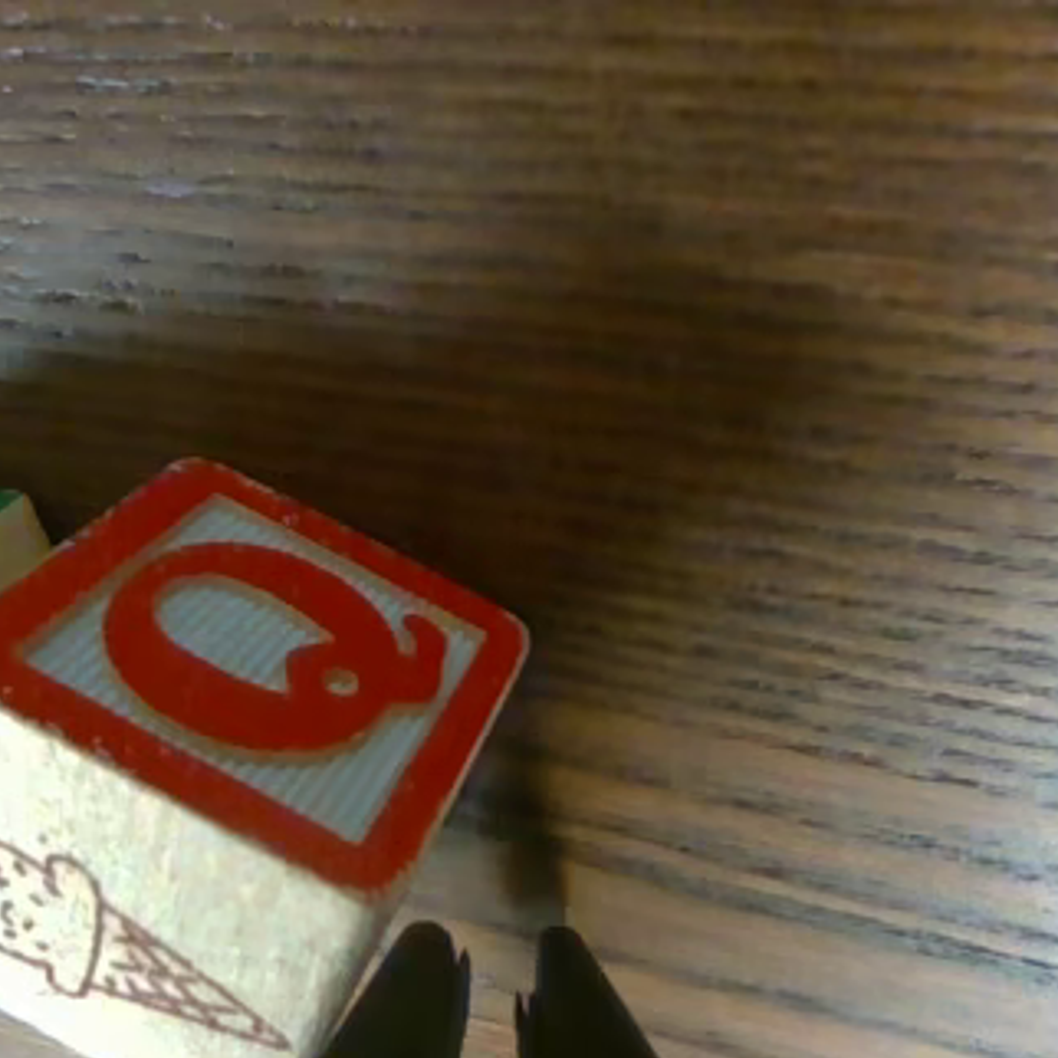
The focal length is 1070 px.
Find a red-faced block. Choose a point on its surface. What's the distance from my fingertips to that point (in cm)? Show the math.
Where the fingertips would meet: at (484, 979), depth ≈ 9.5 cm
Red-faced block: at (208, 704), depth ≈ 6.5 cm
Ahead = object depth − fingertip depth = 6.5 − 9.5 = -3.0 cm
Right of the fingertips ≈ -1.7 cm
Down from the fingertips ≈ -2.8 cm
Total distance = √(ahead² + right² + down²) = √((-3.0)² + (-1.7)² + (-2.8)²) = 4.4 cm
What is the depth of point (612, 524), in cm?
7.4
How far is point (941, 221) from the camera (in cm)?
5.9
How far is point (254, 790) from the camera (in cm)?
6.1
